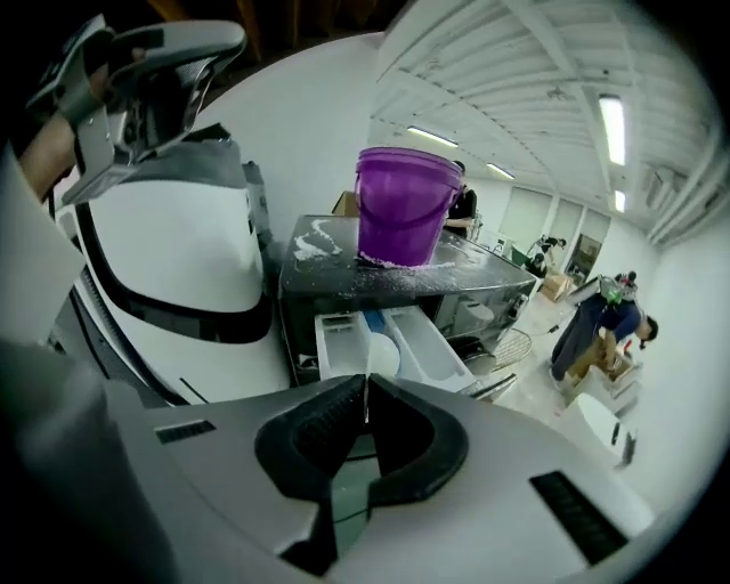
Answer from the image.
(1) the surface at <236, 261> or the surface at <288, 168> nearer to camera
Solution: The surface at <236, 261>
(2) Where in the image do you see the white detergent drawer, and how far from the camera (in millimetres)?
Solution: <428, 342>, 218 millimetres
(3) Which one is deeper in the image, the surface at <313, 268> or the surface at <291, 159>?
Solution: The surface at <291, 159>
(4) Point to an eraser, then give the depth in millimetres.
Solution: The camera can't see the eraser from here.
